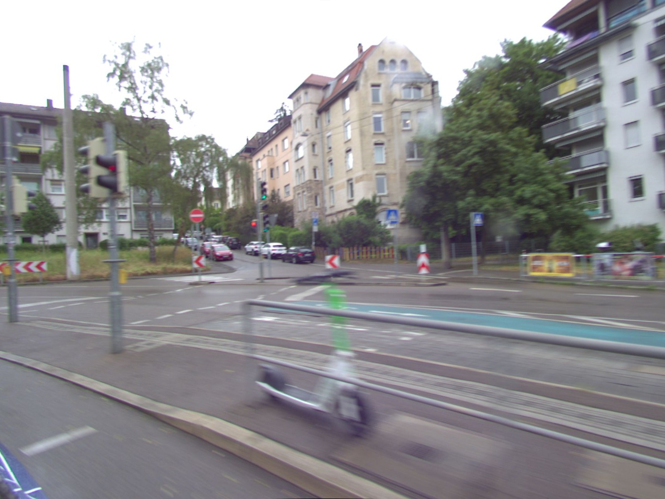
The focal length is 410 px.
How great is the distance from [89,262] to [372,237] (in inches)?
875

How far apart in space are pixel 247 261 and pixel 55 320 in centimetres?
3108

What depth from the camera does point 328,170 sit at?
164 feet

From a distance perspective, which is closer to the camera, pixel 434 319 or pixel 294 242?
pixel 434 319

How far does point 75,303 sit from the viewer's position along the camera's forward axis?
41.1ft

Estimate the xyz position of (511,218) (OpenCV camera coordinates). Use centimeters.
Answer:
(907, -150, 2112)

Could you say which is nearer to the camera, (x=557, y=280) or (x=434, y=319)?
(x=434, y=319)

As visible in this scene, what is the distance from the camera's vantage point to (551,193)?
21.7 meters

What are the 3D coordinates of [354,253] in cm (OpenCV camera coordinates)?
(187, 34, 3581)

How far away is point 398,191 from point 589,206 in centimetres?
2223

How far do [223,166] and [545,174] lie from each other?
21.6m

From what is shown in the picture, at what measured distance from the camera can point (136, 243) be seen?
4228 centimetres

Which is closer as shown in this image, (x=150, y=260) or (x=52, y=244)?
(x=150, y=260)

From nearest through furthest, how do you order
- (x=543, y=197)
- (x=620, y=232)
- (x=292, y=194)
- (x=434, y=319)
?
1. (x=434, y=319)
2. (x=543, y=197)
3. (x=620, y=232)
4. (x=292, y=194)

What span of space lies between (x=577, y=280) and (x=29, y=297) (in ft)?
66.4

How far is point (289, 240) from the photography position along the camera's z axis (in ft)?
146

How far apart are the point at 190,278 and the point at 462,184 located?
16.6m

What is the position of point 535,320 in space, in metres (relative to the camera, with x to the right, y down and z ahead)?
(4.05, 1.38, 8.35)

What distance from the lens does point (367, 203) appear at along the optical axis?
140 ft

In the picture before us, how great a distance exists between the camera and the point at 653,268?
525 inches

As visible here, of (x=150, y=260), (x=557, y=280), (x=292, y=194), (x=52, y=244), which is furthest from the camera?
(x=292, y=194)

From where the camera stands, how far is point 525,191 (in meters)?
21.5

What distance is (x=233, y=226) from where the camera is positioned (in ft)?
191
